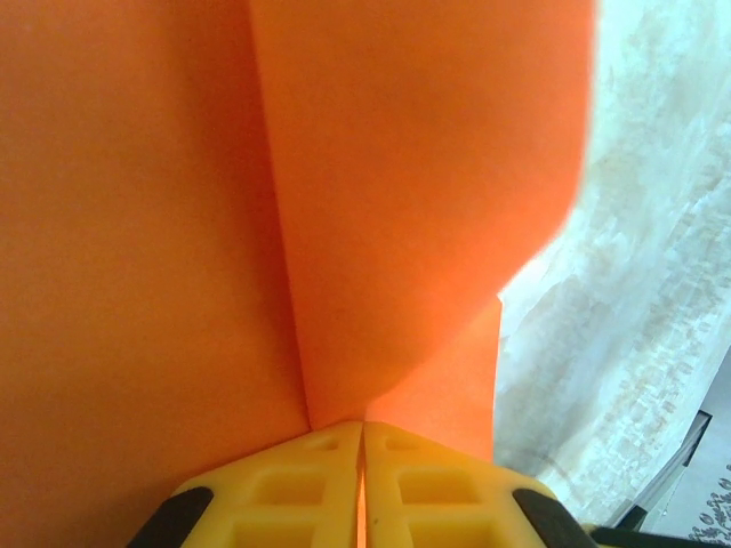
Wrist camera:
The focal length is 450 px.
The z-distance from the camera to pixel (674,143) is 14.8 centimetres.
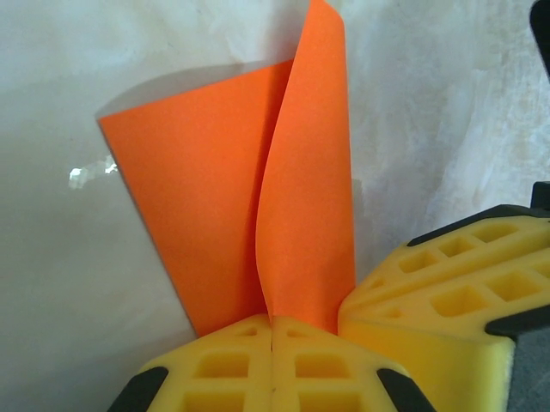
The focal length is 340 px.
The z-distance from the camera to pixel (457,324) is 6.7 centimetres.
